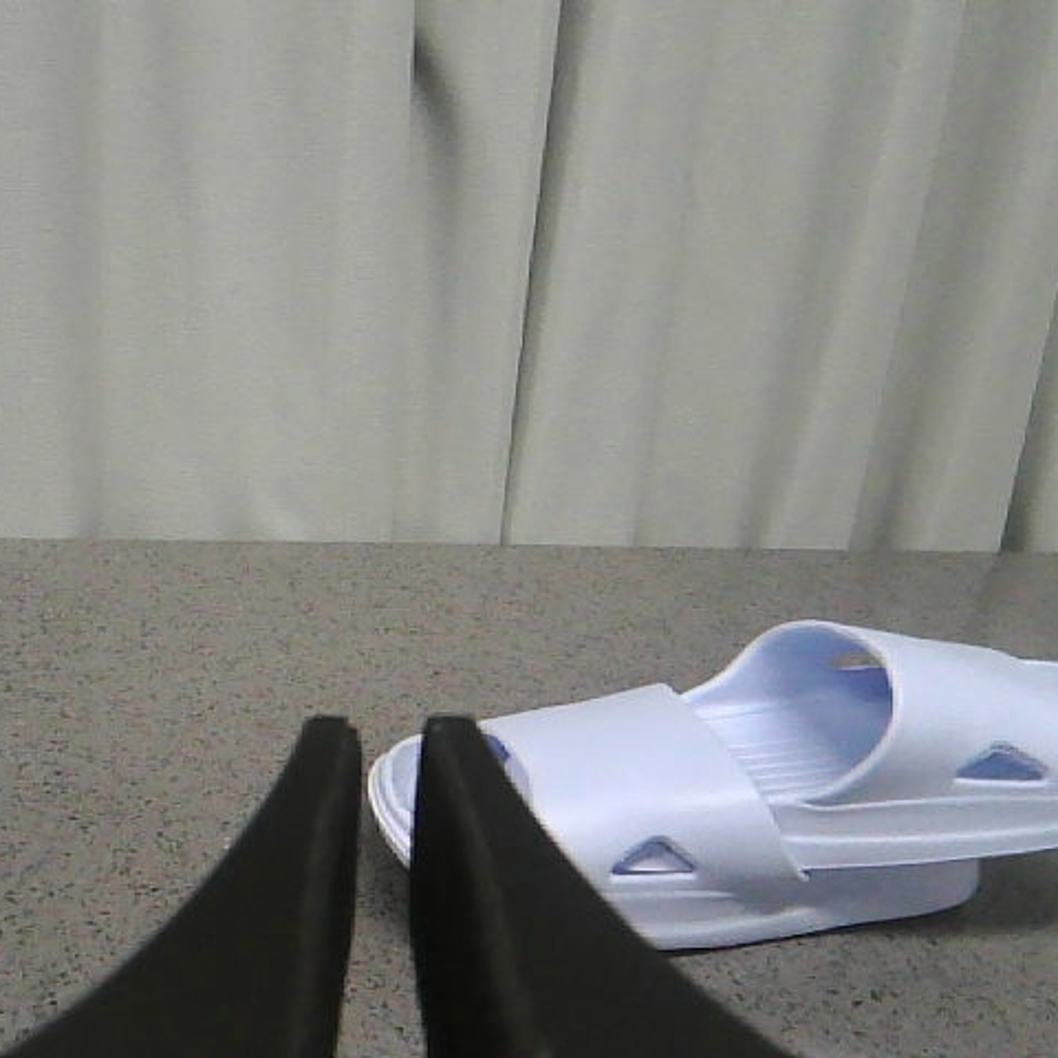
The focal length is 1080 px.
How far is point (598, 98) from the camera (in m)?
0.611
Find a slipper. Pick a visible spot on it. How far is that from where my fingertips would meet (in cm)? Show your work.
Where the fingertips would meet: at (390, 794), depth ≈ 11.6 cm
Slipper: at (829, 783), depth ≈ 35.8 cm
Ahead = object depth - fingertip depth = 35.8 - 11.6 = 24.2 cm
Right of the fingertips ≈ 14.3 cm
Down from the fingertips ≈ 6.4 cm
Straight-line distance = √(ahead² + right² + down²) = √(24.2² + 14.3² + 6.4²) = 28.8 cm
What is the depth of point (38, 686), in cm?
47.2
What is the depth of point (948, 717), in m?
0.357
